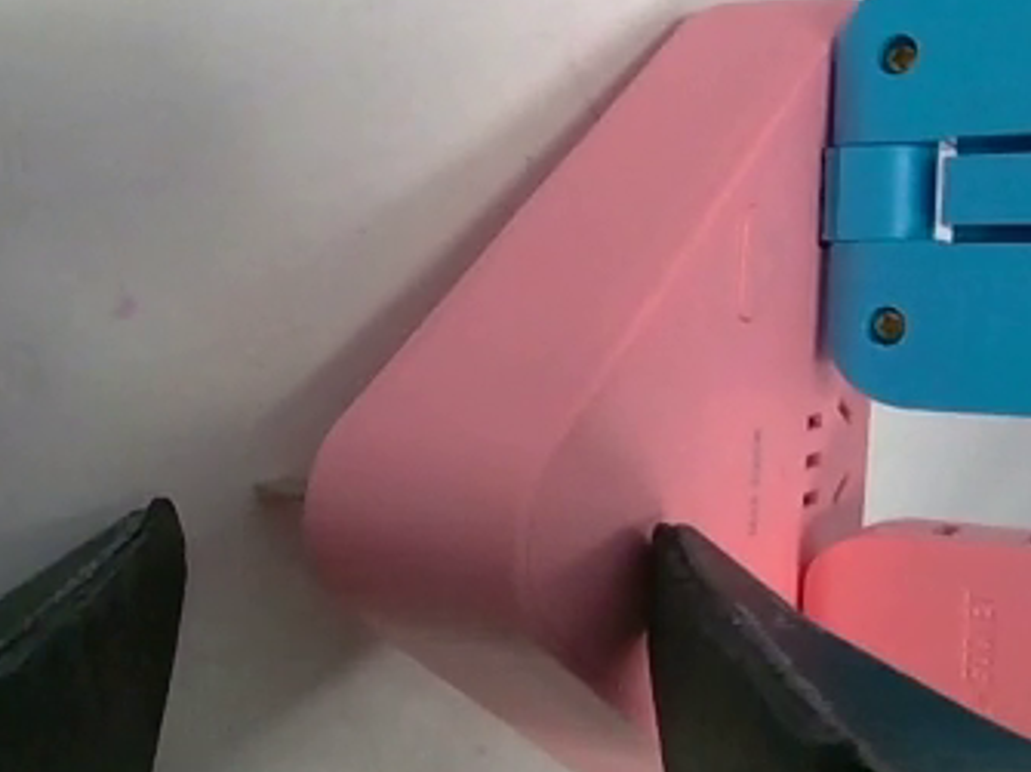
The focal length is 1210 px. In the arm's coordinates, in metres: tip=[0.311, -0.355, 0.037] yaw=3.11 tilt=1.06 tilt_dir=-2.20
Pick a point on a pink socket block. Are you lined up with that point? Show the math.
Pink socket block: pixel (620, 376)
Going straight down, the gripper lands at: (412, 544)
Gap right in the image: about 0.011 m
Gap up in the image: about 0.021 m
Image right, in the arm's axes = (cos(yaw), sin(yaw)) = (cos(3.11), sin(3.11)) = (-1.000, 0.032)
Image up, in the arm's axes = (-sin(yaw), cos(yaw)) = (-0.032, -1.000)
Move = gap right * image right + gap up * image up = 0.011 * (-1.000, 0.032) + 0.021 * (-0.032, -1.000) = (-0.012, -0.021) m
New position = tip + move = (0.311, -0.355) + (-0.012, -0.021) = (0.299, -0.376) m
Distance to move = sqrt((-0.012)^2 + (-0.021)^2) = 0.024 m
Lined up (within 0.02 m)? 0.024 >= 0.02, so no
